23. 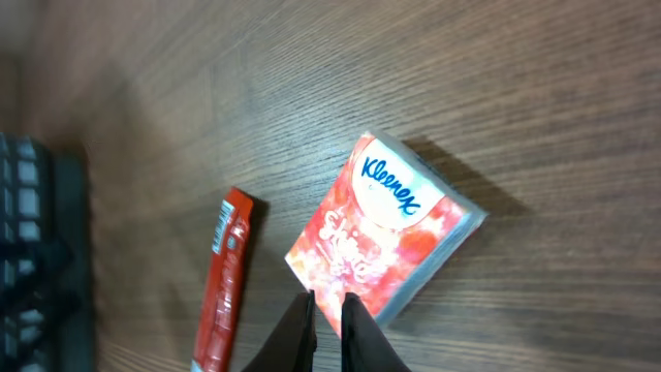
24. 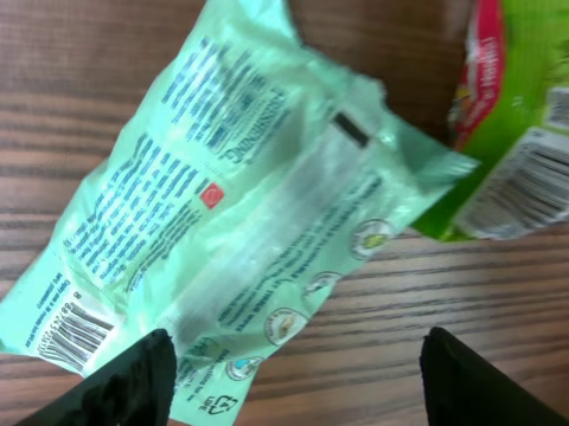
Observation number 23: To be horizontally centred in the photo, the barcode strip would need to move right.
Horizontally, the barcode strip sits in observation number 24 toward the left.
